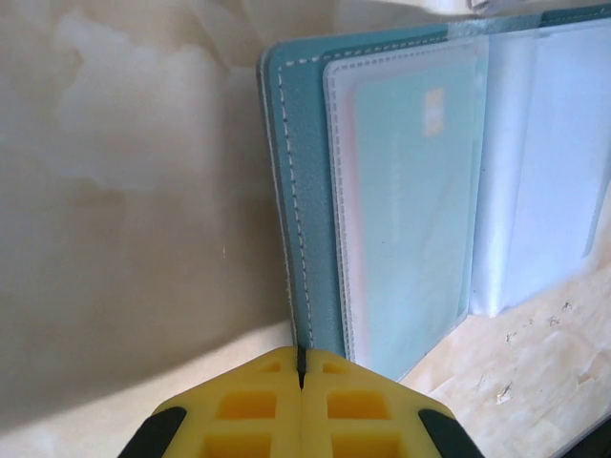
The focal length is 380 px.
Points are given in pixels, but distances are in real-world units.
1. Based on this photo, what's the distance between the spot at [172, 47] and the spot at [364, 27]? Roughly is fine.
5 centimetres
2. Of the two, the spot at [364, 27] and the spot at [23, 163], which is closest to the camera?
the spot at [23, 163]
3. The spot at [496, 174] — depth? Roughly is fine.
11 centimetres
4. Depth reading at the spot at [221, 84]? Roughly is fine.
8 centimetres
5. Please report the distance between the lens and the spot at [441, 411]. Roughly is fine.
6 centimetres
6. Q: distance between the spot at [95, 80] and the spot at [441, 411]? Roughly is fine.
8 centimetres
